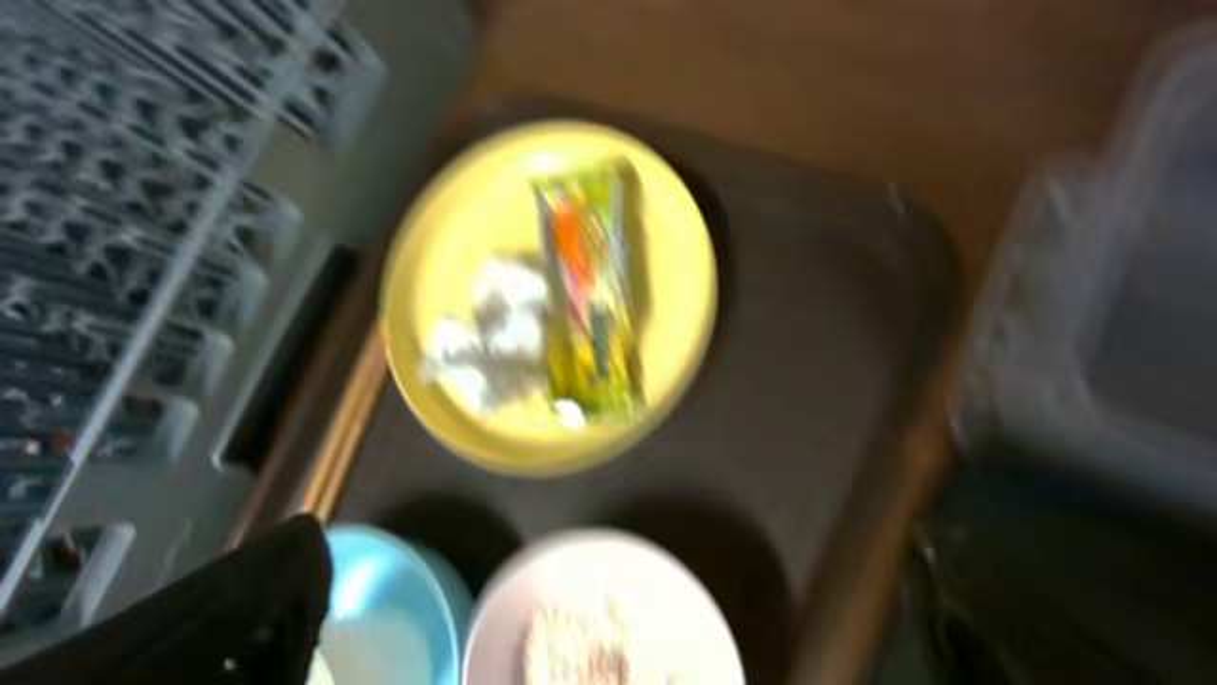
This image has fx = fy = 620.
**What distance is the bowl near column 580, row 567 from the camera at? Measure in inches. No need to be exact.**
Roughly 11 inches

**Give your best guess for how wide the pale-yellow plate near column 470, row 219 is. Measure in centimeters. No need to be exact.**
Roughly 18 centimeters

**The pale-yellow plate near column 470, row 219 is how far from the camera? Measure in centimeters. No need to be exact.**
Roughly 36 centimeters

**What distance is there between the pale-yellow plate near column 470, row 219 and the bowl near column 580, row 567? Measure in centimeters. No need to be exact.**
Roughly 20 centimeters

